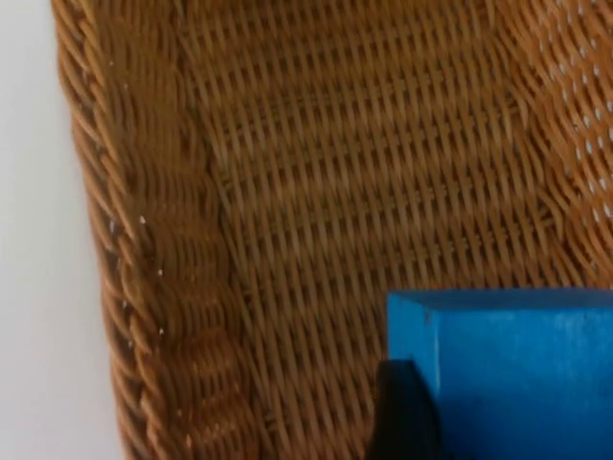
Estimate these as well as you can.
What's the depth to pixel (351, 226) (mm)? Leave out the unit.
234

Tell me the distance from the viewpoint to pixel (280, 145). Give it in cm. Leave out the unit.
24.2

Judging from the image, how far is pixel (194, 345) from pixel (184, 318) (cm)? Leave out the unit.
1.0

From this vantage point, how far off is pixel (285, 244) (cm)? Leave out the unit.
23.2

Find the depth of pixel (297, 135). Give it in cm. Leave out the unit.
24.3

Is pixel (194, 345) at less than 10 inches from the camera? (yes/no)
Yes.

